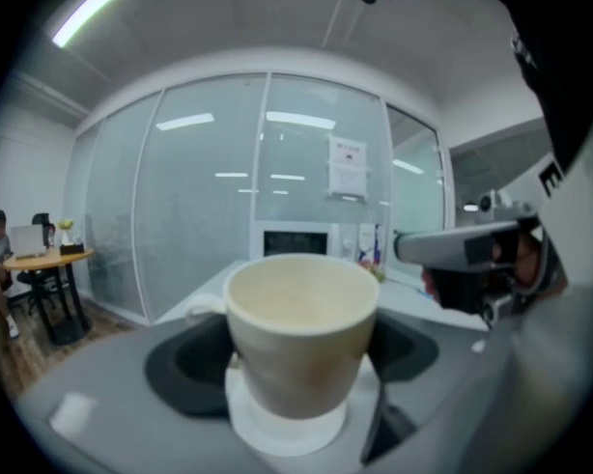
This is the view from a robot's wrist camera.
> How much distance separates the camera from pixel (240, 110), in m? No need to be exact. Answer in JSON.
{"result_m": 0.86}
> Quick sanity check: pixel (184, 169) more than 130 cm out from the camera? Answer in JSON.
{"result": false}
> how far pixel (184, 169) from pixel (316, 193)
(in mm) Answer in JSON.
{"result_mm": 969}
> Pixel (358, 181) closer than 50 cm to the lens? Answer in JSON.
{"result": false}
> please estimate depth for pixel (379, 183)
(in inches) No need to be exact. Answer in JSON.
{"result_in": 41}
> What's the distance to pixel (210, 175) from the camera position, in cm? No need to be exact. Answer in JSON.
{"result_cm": 88}
